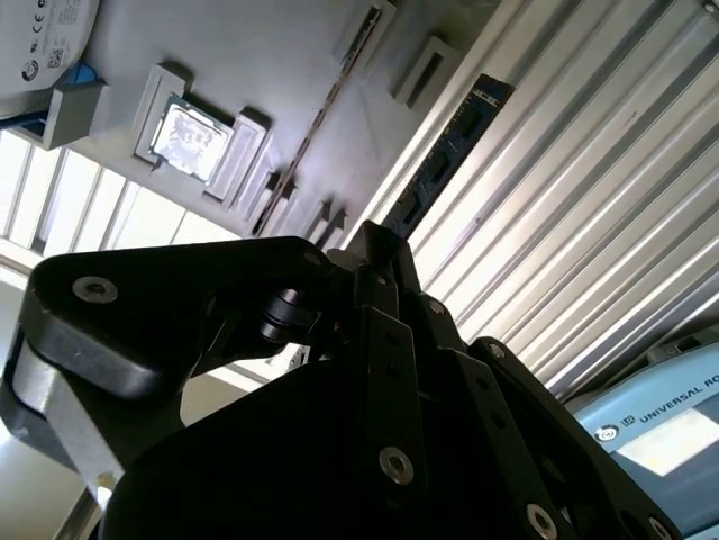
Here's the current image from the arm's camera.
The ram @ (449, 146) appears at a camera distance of 0.14 metres.
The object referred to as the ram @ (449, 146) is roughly 0.06 metres long.
